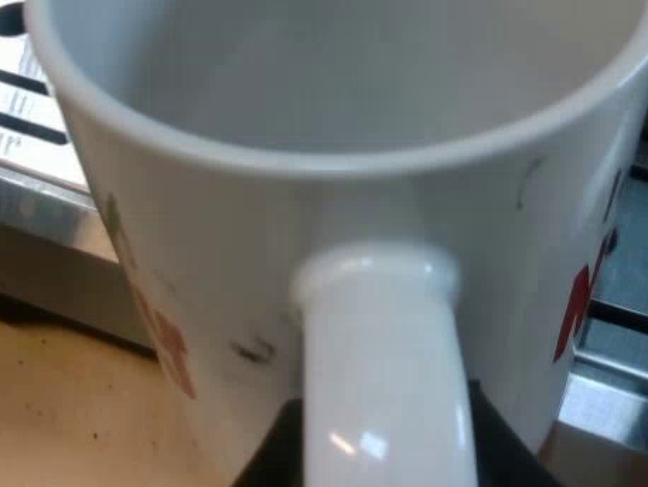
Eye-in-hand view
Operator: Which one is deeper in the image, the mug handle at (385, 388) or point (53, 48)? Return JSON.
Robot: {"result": "point (53, 48)"}
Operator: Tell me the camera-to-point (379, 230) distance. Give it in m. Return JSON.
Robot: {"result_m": 0.098}
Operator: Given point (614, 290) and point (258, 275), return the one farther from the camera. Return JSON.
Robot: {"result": "point (614, 290)"}
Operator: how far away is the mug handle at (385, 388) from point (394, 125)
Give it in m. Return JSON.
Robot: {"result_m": 0.098}
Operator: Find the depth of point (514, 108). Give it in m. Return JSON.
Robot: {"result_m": 0.156}
